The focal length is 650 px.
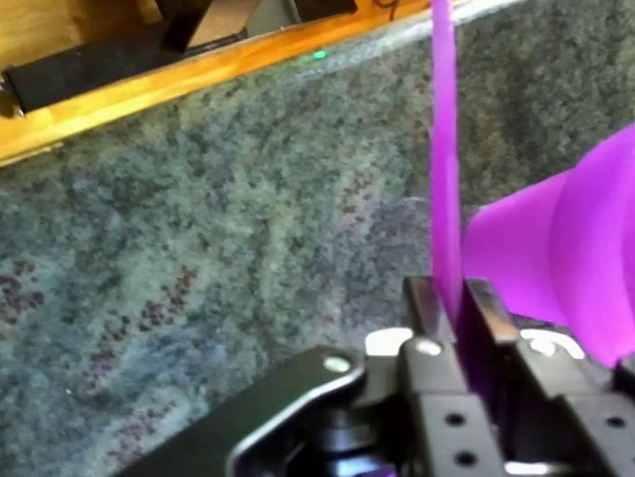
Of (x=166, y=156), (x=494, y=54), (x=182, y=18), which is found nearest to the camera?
(x=166, y=156)

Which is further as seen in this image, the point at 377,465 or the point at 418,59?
the point at 418,59

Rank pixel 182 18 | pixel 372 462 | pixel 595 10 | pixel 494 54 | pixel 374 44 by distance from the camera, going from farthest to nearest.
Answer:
1. pixel 182 18
2. pixel 595 10
3. pixel 494 54
4. pixel 374 44
5. pixel 372 462

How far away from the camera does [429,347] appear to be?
127 mm

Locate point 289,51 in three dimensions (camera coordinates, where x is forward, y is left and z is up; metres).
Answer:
(1.236, 0.053, 0.351)

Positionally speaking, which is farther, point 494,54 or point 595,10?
point 595,10

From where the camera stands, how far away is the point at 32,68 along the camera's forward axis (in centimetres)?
103.0

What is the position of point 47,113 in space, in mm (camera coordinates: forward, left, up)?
(1131, 464, 215)

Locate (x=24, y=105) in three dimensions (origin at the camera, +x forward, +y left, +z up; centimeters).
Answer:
(102.3, 45.5, 20.6)

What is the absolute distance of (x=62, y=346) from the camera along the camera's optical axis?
0.265 metres

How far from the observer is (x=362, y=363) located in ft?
0.400

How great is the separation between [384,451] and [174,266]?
0.591ft

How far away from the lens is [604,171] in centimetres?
22.5

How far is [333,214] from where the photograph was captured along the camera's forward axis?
31.3 centimetres

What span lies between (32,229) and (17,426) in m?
0.079

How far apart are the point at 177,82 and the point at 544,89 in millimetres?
914

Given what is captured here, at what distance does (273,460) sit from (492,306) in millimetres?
71

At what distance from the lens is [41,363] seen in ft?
0.859

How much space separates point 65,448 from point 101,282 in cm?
6.8

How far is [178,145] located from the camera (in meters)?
0.289

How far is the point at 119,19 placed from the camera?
118.3 centimetres

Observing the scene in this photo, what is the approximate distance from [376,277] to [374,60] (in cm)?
10.9

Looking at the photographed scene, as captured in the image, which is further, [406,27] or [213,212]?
[406,27]
